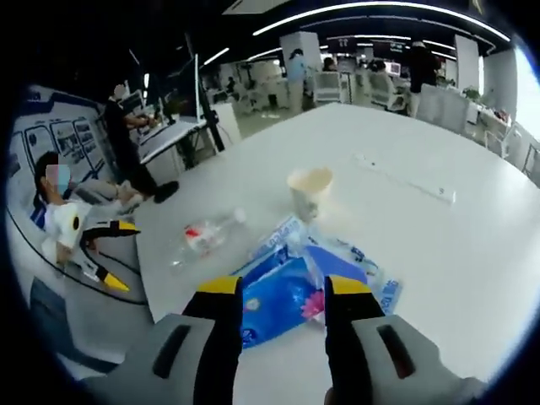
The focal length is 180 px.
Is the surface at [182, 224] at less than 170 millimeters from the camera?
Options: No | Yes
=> No
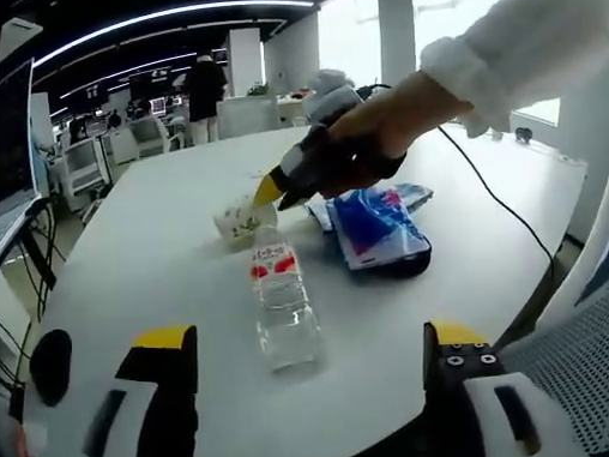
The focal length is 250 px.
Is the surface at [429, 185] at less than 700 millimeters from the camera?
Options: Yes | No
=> Yes
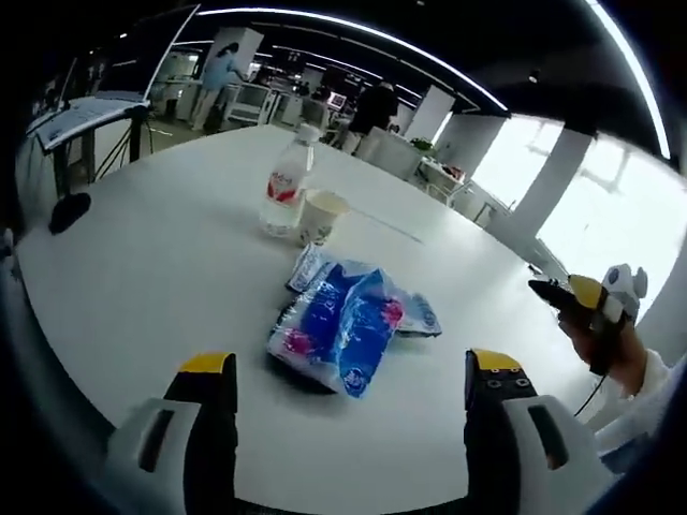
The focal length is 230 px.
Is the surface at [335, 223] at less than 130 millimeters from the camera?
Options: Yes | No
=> No
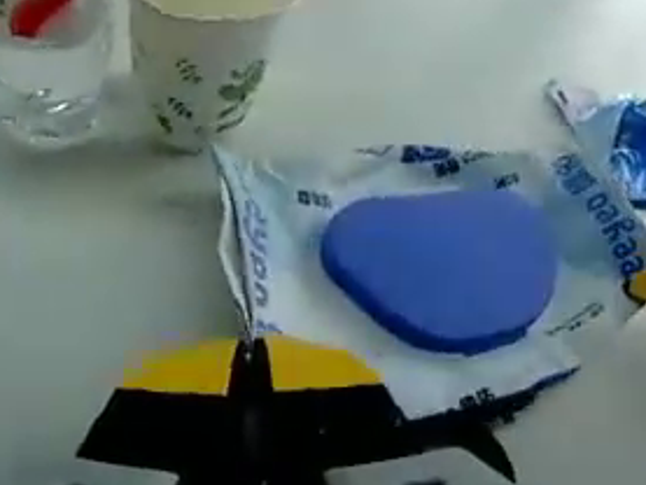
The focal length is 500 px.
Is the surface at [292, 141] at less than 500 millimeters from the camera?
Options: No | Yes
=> Yes
